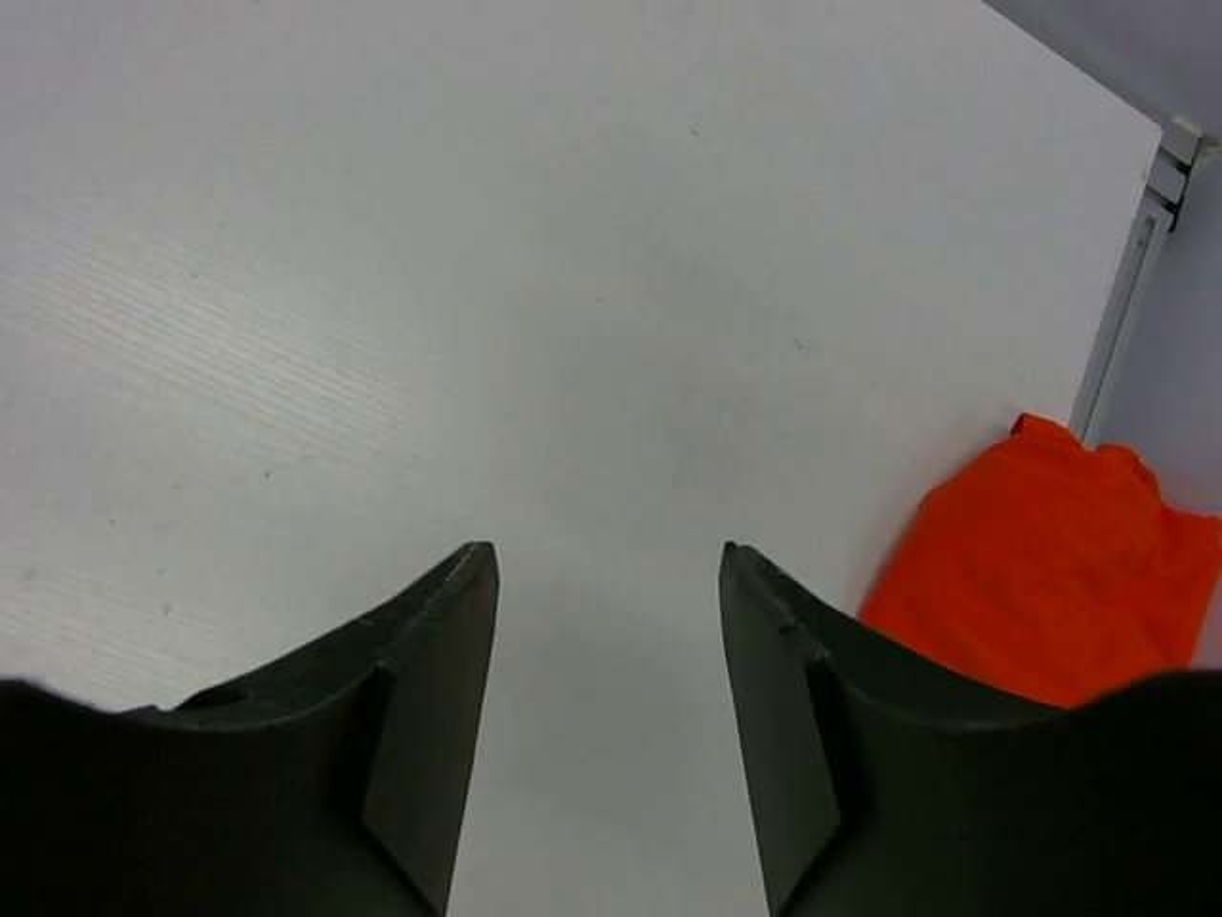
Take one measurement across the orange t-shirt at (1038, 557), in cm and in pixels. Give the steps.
Actual span ~ 15.3 cm
Edges: (923, 500), (1196, 637)
Apparent span = sqrt((1196 - 923)**2 + (637 - 500)**2) = 305 px
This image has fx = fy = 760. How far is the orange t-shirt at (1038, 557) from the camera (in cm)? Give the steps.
Distance from the camera = focal length * actual span / apparent span = 760 * 15.3 / 305 = 38.1 cm
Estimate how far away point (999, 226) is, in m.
0.436
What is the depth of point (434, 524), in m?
0.344
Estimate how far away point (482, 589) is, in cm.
13.3
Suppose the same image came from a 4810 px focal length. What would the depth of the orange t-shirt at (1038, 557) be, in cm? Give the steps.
Distance from the camera = focal length * actual span / apparent span = 4810 * 15.3 / 305 = 241.3 cm
